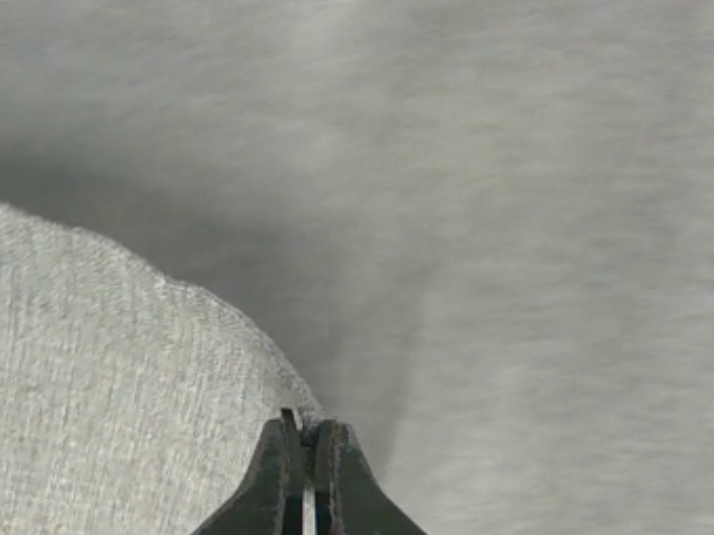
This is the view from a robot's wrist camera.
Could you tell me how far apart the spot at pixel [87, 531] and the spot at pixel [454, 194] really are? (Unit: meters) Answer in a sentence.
I'd say 0.122 metres.
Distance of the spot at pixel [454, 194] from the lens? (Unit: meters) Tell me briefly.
Estimated at 0.211 metres.
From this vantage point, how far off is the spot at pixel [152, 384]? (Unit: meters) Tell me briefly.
About 0.183 metres.
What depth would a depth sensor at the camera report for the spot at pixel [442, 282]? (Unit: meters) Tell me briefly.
Estimated at 0.216 metres.
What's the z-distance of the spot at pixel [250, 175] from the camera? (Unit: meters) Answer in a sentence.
The depth is 0.200 metres.
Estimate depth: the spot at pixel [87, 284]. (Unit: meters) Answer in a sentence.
I'd estimate 0.184 metres.
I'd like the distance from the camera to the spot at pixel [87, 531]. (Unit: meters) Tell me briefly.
Close to 0.186 metres.
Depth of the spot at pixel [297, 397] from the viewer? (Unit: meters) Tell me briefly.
About 0.184 metres from the camera.
